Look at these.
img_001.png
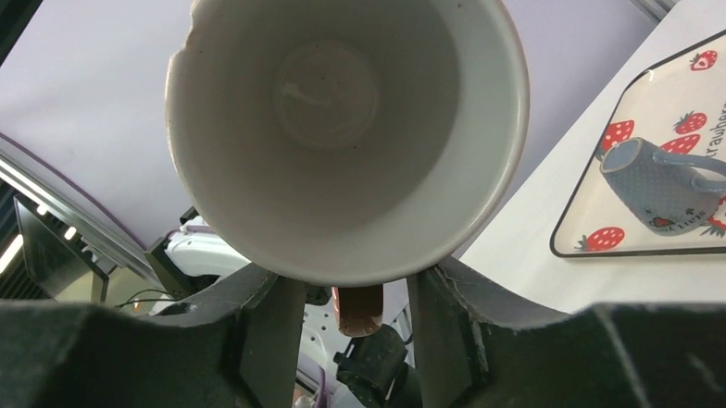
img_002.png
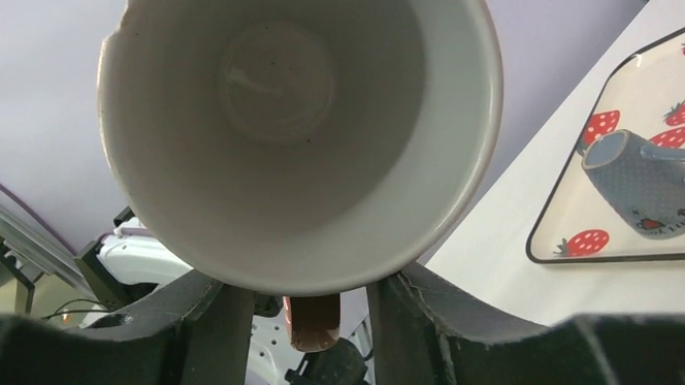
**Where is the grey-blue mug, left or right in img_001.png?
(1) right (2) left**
(1) right

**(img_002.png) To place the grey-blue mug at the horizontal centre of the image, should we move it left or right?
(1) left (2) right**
(1) left

